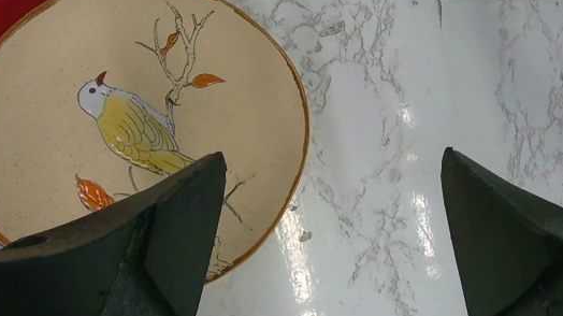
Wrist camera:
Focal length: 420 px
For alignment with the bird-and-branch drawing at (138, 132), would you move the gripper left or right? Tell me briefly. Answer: To grasp the bird-and-branch drawing at (138, 132), the jaws have to slide left.
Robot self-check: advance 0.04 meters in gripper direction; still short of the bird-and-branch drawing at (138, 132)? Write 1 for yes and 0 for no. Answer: 1
